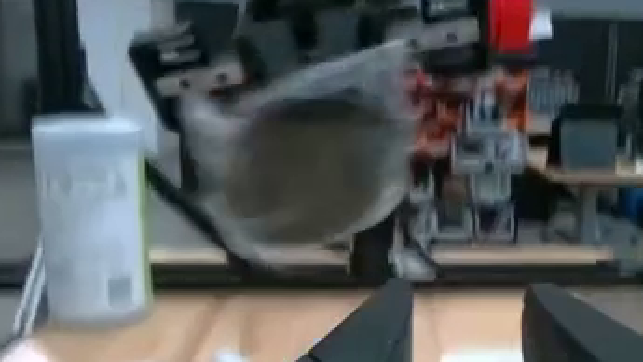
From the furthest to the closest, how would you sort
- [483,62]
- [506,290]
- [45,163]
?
[506,290] → [45,163] → [483,62]

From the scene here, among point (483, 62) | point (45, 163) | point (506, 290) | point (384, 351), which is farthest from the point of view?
point (506, 290)

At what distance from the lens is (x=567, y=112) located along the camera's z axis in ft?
7.704

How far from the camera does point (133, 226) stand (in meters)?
0.687

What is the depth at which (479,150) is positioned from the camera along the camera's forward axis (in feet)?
8.094

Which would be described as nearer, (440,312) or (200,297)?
(440,312)

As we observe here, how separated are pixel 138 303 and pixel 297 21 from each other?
49.1 centimetres

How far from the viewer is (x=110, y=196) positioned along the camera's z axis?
66.4cm

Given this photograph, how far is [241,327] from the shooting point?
0.666 m

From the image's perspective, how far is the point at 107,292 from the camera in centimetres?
67.7

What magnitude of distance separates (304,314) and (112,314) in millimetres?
206

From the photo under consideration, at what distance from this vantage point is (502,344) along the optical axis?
597mm

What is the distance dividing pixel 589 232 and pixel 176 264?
2.688 m

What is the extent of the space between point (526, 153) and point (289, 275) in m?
1.929

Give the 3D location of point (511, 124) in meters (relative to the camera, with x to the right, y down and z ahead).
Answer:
(0.808, -0.241, 2.481)

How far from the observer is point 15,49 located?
5248mm

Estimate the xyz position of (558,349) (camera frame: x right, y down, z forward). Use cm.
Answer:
(3.2, 2.3, 7.8)

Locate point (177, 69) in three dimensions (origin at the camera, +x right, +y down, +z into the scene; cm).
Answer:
(-7.1, -5.6, 32.1)

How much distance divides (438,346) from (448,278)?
0.556 ft

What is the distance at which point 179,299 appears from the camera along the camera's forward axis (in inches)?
29.75

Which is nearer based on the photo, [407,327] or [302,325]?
[407,327]

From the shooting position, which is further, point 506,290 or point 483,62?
point 506,290

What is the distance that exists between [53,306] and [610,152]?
7.428ft
